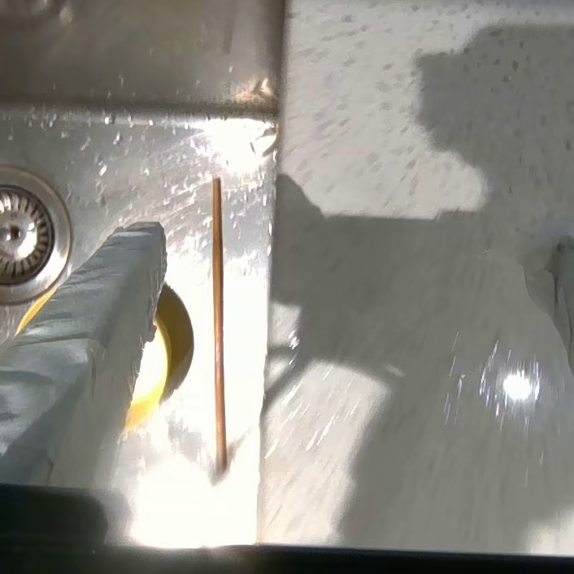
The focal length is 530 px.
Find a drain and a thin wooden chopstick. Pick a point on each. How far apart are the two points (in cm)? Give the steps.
Drain: at (4, 225), depth ~ 46.0 cm
Thin wooden chopstick: at (218, 209), depth ~ 43.6 cm
Gap in the image plane ~ 19.3 cm
Depth gap = 46.0 - 43.6 = 2.4 cm
Straight-line distance = sqrt(gap in the image plane**2 + depth gap**2) = sqrt(19.3**2 + 2.4**2) = 19.4 cm
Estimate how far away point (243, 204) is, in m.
0.43
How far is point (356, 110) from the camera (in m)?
0.22
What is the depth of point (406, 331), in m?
0.22
